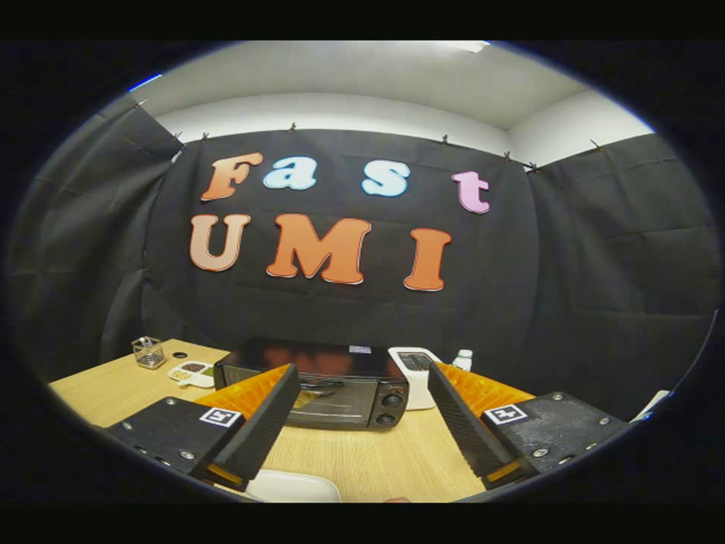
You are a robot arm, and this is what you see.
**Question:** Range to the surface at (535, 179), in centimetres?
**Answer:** It's roughly 111.1 centimetres from the lens.

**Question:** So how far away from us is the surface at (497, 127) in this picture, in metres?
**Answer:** I'd estimate 1.708 metres.

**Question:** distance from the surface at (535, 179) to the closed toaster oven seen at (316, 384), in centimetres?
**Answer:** ~164.1 centimetres

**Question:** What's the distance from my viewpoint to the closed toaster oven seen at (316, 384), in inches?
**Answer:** The camera is 18.8 inches from the closed toaster oven seen at (316, 384).

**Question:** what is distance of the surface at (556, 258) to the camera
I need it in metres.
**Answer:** I'd estimate 0.962 metres.

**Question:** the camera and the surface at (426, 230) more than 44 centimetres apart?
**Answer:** yes

